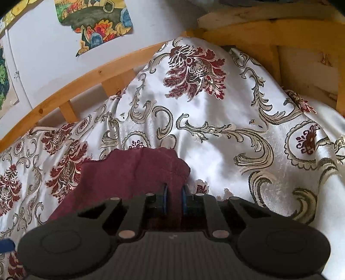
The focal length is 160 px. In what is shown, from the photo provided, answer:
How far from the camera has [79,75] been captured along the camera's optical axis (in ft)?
1.568

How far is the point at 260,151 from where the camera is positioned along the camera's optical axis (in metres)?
0.174

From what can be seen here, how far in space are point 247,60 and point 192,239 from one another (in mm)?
334

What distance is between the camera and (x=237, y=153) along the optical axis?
0.184 meters

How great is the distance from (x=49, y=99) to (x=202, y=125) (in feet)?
1.803

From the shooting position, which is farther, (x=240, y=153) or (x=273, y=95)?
(x=273, y=95)

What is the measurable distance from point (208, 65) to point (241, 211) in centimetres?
30.6

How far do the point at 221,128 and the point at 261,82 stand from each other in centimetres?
12.1

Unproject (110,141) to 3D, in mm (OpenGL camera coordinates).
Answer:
(-133, 17, -313)

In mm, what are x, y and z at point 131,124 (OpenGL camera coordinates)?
(-90, 52, -325)

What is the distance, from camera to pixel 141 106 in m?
0.339

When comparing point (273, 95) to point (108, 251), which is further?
point (273, 95)

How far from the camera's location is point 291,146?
14.3 centimetres

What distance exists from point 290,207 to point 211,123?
168 millimetres

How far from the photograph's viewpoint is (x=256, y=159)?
0.160 m

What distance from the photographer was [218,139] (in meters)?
0.213

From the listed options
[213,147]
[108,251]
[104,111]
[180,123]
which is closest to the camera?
[108,251]

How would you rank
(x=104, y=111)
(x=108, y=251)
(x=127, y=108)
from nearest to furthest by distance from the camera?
(x=108, y=251)
(x=127, y=108)
(x=104, y=111)

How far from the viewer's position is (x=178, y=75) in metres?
0.310

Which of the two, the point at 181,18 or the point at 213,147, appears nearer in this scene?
the point at 213,147

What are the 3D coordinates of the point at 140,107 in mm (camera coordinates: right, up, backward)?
(-75, 93, -340)

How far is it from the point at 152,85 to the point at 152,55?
203 millimetres

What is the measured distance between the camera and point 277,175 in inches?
5.04
